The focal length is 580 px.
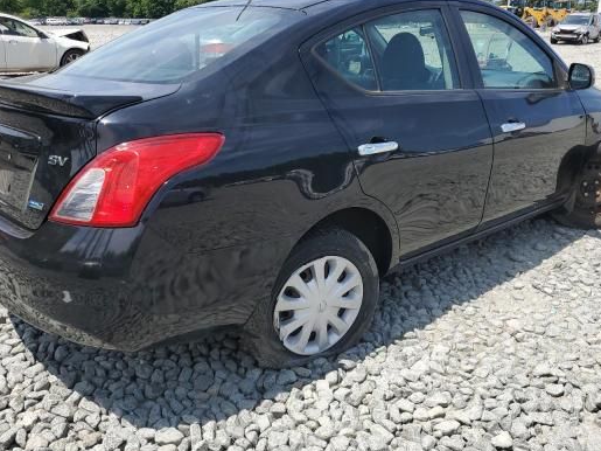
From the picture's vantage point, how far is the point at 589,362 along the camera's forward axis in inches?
113

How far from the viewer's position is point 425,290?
11.7 ft

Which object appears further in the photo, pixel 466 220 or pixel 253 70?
pixel 466 220

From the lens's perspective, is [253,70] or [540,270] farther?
[540,270]

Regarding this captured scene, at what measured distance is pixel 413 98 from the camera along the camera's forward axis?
289 centimetres

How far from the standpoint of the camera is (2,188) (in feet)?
7.61

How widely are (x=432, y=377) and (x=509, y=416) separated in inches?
14.8

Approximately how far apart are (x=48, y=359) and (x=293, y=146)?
5.18 ft

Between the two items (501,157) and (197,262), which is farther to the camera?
(501,157)

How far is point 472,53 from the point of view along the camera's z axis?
3.32 metres

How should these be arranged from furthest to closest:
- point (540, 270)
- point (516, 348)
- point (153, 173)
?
1. point (540, 270)
2. point (516, 348)
3. point (153, 173)

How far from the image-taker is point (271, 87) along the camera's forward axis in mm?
2353

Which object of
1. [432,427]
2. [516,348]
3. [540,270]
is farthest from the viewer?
[540,270]

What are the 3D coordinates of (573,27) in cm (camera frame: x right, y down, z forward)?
(1438, -1043, 3051)

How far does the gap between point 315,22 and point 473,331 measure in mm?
1805

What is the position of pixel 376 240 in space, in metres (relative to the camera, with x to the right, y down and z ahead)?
(0.39, 0.07, 2.99)

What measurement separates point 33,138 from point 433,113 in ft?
6.20

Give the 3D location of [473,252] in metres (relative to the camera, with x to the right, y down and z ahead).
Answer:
(1.23, 0.19, 4.13)

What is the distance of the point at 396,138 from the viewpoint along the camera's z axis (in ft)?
8.99

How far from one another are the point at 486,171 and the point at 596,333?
3.46ft

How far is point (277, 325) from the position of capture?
257 cm

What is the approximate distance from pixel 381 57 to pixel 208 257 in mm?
1384

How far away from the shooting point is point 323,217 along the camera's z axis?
2.51 meters
